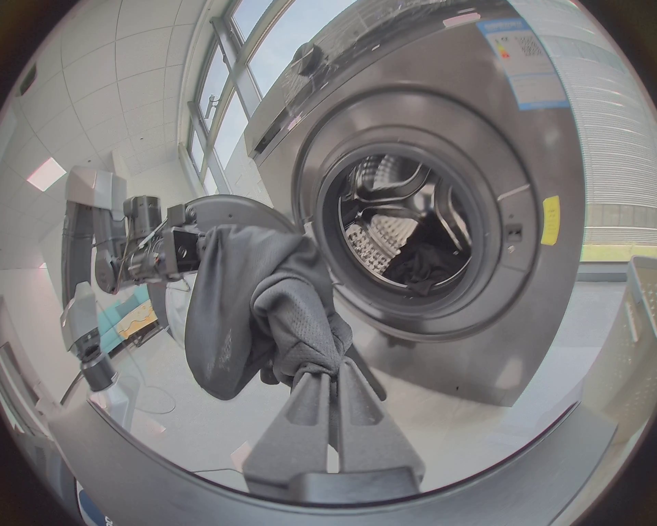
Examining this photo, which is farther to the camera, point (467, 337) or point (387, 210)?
point (387, 210)

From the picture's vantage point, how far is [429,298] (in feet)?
1.059

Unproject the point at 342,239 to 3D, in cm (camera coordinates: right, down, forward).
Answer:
(3.2, -5.8, 44.1)

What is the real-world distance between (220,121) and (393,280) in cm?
262.8

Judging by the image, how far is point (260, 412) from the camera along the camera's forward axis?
522mm

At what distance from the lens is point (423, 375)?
0.391 meters

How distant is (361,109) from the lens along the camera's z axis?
0.201 metres

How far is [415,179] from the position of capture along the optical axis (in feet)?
1.466

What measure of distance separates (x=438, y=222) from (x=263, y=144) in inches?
20.05

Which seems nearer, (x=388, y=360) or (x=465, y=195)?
(x=465, y=195)

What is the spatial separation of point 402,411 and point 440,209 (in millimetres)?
583

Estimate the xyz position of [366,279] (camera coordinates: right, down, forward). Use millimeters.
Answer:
(92, 43, 438)

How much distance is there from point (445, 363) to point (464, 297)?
0.193 m

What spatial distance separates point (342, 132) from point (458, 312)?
0.355 meters

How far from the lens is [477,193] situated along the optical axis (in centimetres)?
16.7

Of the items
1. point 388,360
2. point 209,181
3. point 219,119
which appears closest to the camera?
point 388,360

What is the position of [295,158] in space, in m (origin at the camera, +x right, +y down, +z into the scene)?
(-0.069, -0.209, 0.323)

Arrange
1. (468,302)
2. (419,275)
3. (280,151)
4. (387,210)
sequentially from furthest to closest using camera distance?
(387,210) → (419,275) → (280,151) → (468,302)

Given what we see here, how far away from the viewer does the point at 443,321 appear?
0.284 metres

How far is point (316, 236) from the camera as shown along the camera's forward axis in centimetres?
41.5

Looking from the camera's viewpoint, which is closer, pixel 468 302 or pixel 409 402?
pixel 468 302

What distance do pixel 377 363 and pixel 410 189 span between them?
1.785ft

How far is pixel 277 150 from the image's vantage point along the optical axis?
342 mm
